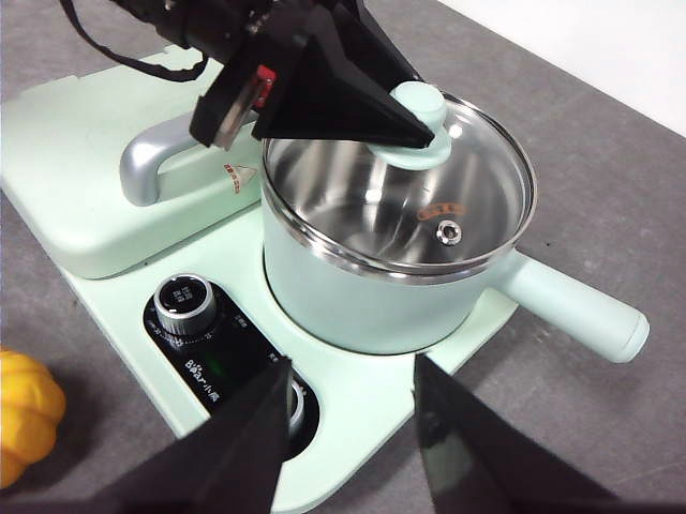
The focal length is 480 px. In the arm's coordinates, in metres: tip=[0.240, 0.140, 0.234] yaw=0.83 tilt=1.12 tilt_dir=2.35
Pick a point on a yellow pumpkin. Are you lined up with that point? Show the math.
Yellow pumpkin: pixel (32, 401)
Going straight down, the gripper lands: below the image
Error right in the image ≈ -0.162 m
Error up in the image ≈ 0.060 m
Image right, in the arm's axes = (cos(yaw), sin(yaw)) = (cos(0.83), sin(0.83)) = (0.675, 0.738)
Image up, in the arm's axes = (-sin(yaw), cos(yaw)) = (-0.738, 0.675)
Move = error right × image right + error up × image up = -0.162 × (0.675, 0.738) + 0.060 × (-0.738, 0.675) = (-0.154, -0.079) m
Target = tip + move = (0.240, 0.140) + (-0.154, -0.079) = (0.086, 0.061) m
Distance to move = √((-0.154)² + (-0.079)²) = 0.173 m
Lined up (within 0.02 m)? 0.173 ≥ 0.02, so no
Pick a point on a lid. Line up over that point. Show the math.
Lid: pixel (337, 179)
Going straight down, the gripper lands: below the image
Error right in the image ≈ -0.002 m
Error up in the image ≈ 0.176 m
Image right, in the arm's axes = (cos(yaw), sin(yaw)) = (cos(0.83), sin(0.83)) = (0.675, 0.738)
Image up, in the arm's axes = (-sin(yaw), cos(yaw)) = (-0.738, 0.675)
Move = error right × image right + error up × image up = -0.002 × (0.675, 0.738) + 0.176 × (-0.738, 0.675) = (-0.131, 0.117) m
Target = tip + move = (0.240, 0.140) + (-0.131, 0.117) = (0.109, 0.257) m
Distance to move = √((-0.131)² + 0.117²) = 0.176 m
Lined up before the move (within 0.02 m)? 0.176 ≥ 0.02, so no
